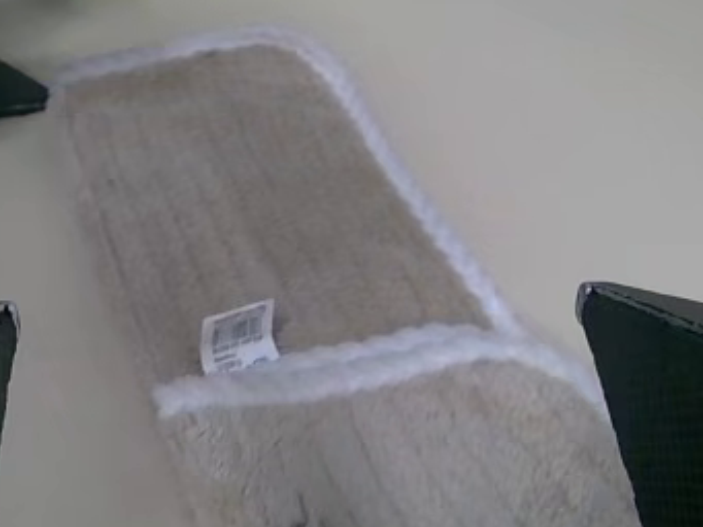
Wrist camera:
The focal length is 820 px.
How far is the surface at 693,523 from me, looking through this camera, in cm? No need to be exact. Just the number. 8
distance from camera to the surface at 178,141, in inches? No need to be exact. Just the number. 12
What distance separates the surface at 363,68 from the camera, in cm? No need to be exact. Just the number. 36
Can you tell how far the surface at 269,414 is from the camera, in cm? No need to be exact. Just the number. 23
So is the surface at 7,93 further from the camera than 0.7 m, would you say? no
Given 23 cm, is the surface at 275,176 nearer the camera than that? no
